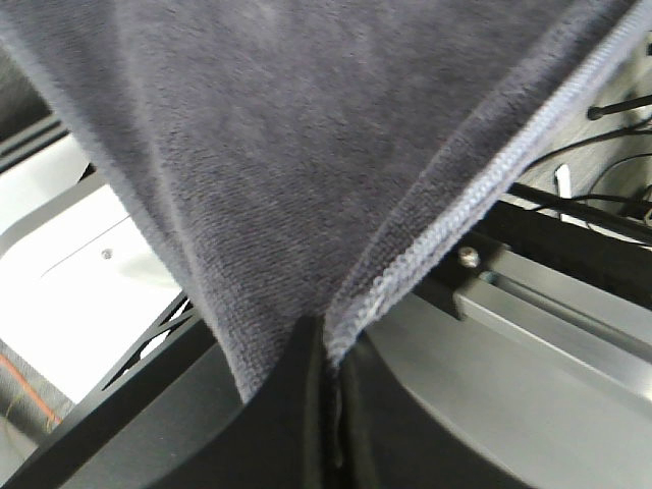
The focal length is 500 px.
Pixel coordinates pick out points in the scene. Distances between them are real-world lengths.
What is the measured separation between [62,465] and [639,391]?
272mm

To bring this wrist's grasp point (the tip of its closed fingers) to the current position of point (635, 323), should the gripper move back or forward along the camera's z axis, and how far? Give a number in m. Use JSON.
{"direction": "forward", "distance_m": 0.109}

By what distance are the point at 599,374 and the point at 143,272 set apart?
0.366 m

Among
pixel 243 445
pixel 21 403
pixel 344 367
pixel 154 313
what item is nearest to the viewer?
pixel 243 445

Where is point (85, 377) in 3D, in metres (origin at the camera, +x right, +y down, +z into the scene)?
(-0.226, 0.146, 0.479)

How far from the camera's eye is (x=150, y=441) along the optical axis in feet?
0.874

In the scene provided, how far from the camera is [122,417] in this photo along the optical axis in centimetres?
27.8

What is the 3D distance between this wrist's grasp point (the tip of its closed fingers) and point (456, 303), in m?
0.158

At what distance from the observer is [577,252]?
1.227 feet

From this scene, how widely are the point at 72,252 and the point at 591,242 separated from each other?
15.86 inches

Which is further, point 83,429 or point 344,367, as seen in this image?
point 83,429

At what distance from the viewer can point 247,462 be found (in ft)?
0.210

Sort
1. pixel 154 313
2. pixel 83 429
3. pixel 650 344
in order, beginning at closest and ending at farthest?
1. pixel 650 344
2. pixel 83 429
3. pixel 154 313

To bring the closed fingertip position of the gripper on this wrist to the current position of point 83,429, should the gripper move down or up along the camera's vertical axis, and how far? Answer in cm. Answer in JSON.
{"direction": "down", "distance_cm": 7.9}

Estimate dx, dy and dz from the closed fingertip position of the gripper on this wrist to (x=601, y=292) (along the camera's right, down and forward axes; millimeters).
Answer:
(134, 2, 124)

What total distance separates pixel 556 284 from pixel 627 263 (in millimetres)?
138

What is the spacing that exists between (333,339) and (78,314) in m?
0.402

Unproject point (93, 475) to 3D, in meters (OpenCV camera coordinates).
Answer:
(-0.116, 0.127, 0.255)

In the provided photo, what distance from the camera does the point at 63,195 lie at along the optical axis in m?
0.431

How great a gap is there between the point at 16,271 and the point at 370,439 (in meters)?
0.410

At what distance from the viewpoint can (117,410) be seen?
28.1 cm

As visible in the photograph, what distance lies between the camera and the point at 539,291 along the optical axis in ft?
0.836

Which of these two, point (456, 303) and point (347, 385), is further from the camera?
point (456, 303)

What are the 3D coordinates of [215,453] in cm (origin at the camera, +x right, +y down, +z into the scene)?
(-1.4, 3.0, 6.6)

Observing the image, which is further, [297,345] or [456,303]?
[456,303]

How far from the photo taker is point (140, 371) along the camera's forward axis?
11.90 inches

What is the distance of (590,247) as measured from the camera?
374 millimetres
